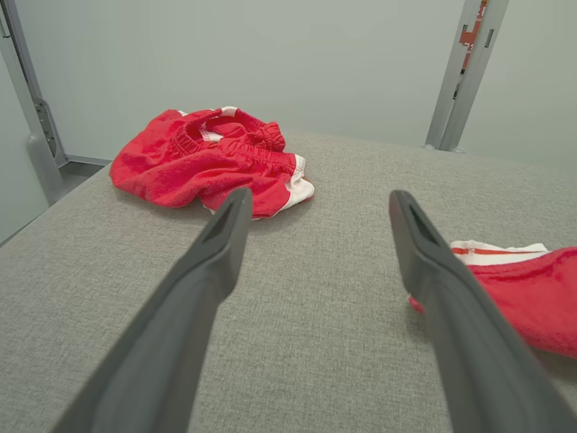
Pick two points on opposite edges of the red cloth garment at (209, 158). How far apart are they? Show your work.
Real size ≈ 18.3 cm
Edges: (124, 147), (303, 170)
Apparent size = √((303 - 124)² + (170 - 147)²) = 180 px
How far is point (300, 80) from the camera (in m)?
0.733
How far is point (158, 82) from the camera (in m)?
0.774
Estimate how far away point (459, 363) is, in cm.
5.9
